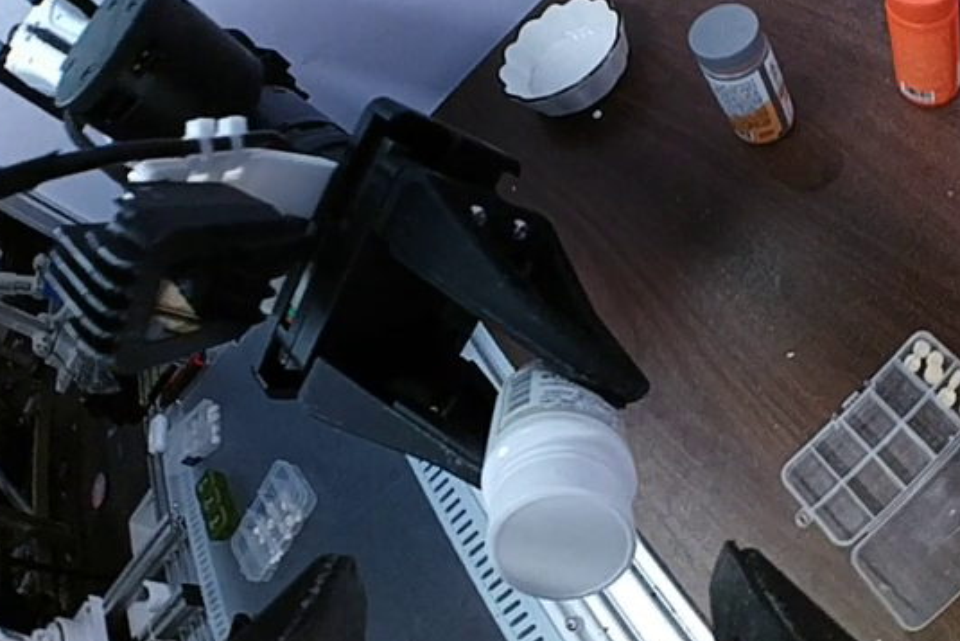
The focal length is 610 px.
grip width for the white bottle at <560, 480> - 1.2 in
